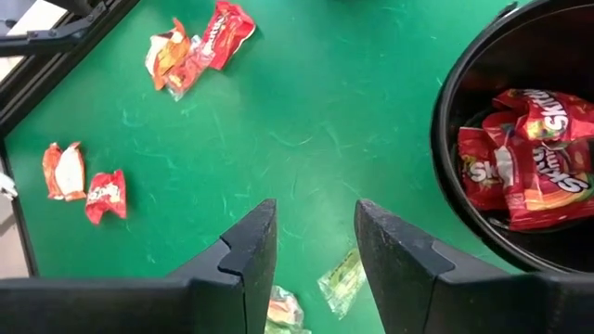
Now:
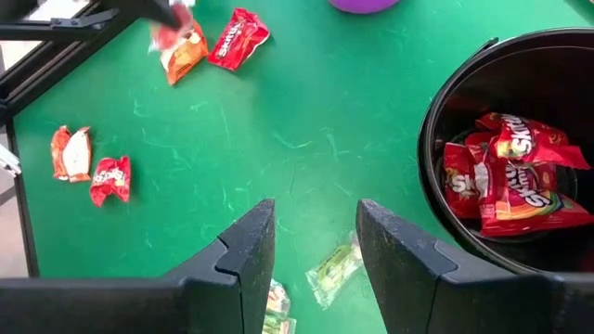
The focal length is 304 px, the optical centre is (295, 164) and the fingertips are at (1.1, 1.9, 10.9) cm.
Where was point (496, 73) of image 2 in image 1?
[513, 44]
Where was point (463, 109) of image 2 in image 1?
[478, 87]
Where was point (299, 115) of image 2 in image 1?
[295, 111]
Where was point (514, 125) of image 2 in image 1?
[542, 101]
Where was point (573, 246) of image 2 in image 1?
out of view
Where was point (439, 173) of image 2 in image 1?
[455, 161]
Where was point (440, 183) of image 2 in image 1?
[457, 172]
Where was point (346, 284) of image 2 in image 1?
[362, 290]
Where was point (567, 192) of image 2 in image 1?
out of view
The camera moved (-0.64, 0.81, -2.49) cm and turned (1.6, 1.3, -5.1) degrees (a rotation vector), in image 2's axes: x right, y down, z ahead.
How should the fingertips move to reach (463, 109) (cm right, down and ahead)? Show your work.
In image 1: (478, 87)
Lens distortion: small
Corrected for the turn = (478, 87) rotated by (-1.6, -1.3, 5.1) degrees = (473, 113)
Disparity in x = 473 - 463 = 10 px
Pixels from centre = 473 - 295 = 178 px
Depth = (focal length * move right - pixels from centre * move ahead) / disparity = (304 * (-0.64) - 178 * (-2.49)) / 10 = (-194.56 - (-443.22)) / 10 = 248.66 / 10 = 24.9 cm
Right of the camera ~ 14.0 cm
Down from the camera ~ -4.6 cm
From the fingertips = (right, down, depth) - fingertips = (14.0, -4.6, 24.9) - (1.1, 1.9, 10.9) = (12.9, -6.5, 14.0) cm
Between the fingers? no
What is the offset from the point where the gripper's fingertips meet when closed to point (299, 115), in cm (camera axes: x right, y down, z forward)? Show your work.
In image 1: (295, 111)
Lens distortion: small
Corrected for the turn = (295, 111) rotated by (-1.6, -1.3, 5.1) degrees = (292, 120)
Disparity in x = 292 - 299 = -7 px, too small to triangulate
Depth ~ 34.6 cm
Right of the camera = (x - centre x) * depth / focal length = (299 - 295) * 34.6 / 304 = 0.5 cm
Down from the camera = (y - centre y) * depth / focal length = (115 - 164) * 34.6 / 304 = -5.6 cm
From the fingertips = (right, down, depth) - fingertips = (0.5, -5.6, 34.6) - (1.1, 1.9, 10.9) = (-0.6, -7.5, 23.7) cm
Between the fingers? no
